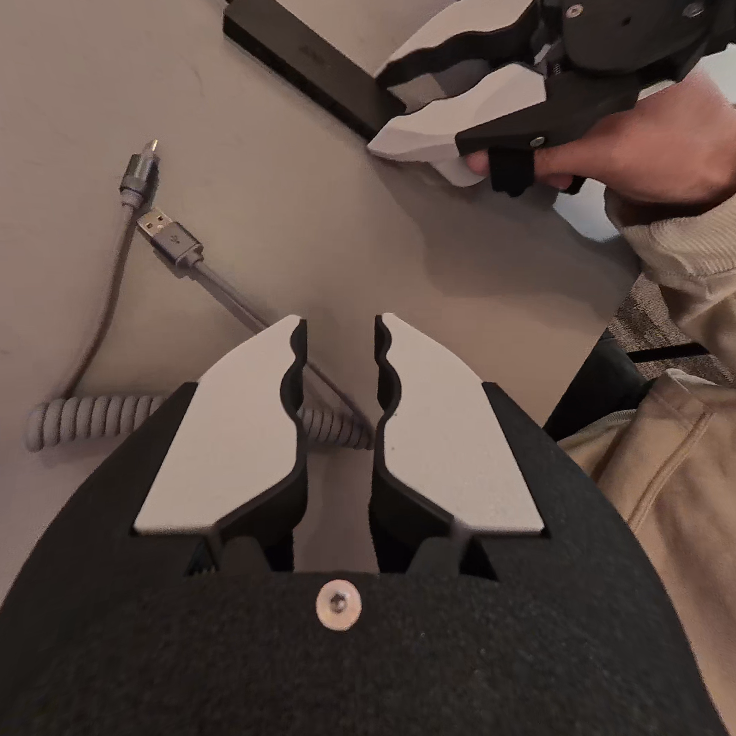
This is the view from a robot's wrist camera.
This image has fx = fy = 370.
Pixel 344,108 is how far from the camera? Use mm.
approx. 202mm
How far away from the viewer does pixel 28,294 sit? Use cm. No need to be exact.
approx. 14cm
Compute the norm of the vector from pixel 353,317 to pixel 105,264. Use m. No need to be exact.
approx. 0.12m
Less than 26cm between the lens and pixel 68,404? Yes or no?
yes
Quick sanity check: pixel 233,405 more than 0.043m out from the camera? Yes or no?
yes
